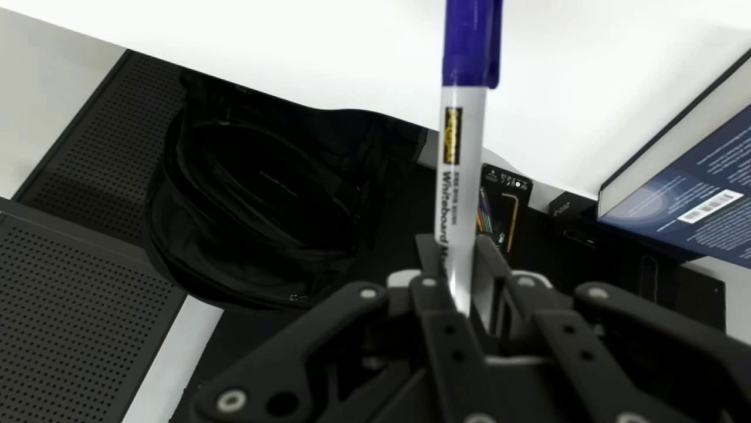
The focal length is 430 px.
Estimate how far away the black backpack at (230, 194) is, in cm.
60.2
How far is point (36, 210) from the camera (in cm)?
64.4
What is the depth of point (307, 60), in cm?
42.1
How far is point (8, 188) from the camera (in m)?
0.697
